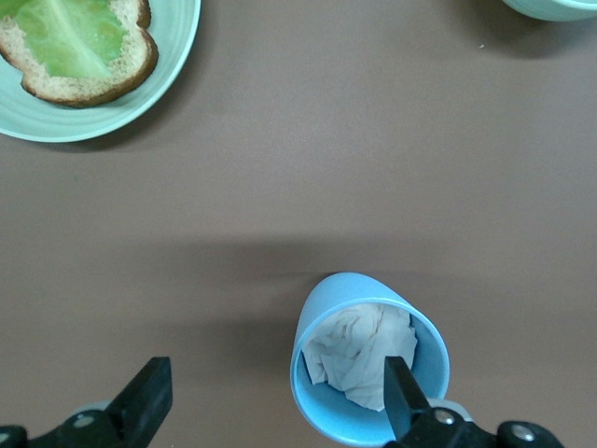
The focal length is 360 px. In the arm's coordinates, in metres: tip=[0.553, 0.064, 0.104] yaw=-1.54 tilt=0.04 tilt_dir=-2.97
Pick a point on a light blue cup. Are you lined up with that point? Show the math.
Light blue cup: pixel (349, 424)
Where the gripper would land: (287, 290)
Error right in the picture ~ 0.036 m
Error up in the picture ~ -0.049 m
Picture right, in the arm's axes = (cos(yaw), sin(yaw)) = (cos(-1.54), sin(-1.54)) = (0.031, -1.000)
Picture up, in the arm's axes = (-sin(yaw), cos(yaw)) = (1.000, 0.031)
Move = error right * picture right + error up * picture up = 0.036 * (0.031, -1.000) + (-0.049) * (1.000, 0.031) = (-0.048, -0.038) m
Target = tip + move = (0.553, 0.064) + (-0.048, -0.038) = (0.505, 0.026) m
Length of the move = sqrt((-0.048)**2 + (-0.038)**2) = 0.061 m
Lined up (within 0.02 m)? 0.061 >= 0.02, so no
